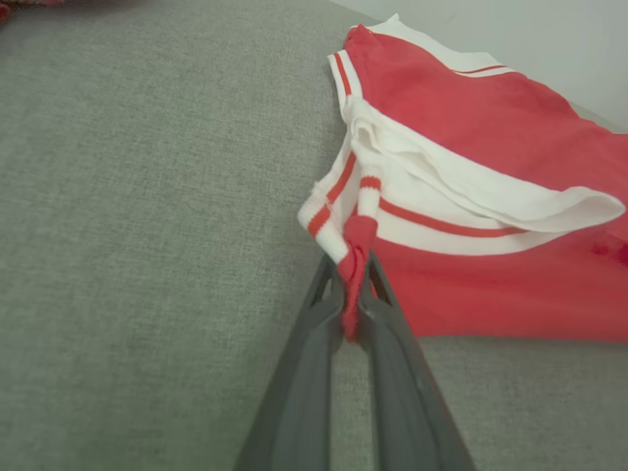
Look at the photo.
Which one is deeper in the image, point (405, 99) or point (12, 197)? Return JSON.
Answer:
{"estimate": "point (405, 99)"}
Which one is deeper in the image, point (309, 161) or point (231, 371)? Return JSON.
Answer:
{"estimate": "point (309, 161)"}
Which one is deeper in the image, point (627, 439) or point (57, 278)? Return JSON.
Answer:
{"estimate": "point (627, 439)"}
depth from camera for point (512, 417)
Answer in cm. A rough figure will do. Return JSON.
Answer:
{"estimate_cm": 12}
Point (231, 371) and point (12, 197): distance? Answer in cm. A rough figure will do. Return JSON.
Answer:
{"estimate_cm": 9}
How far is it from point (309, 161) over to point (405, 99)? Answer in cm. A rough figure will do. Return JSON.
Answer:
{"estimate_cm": 9}
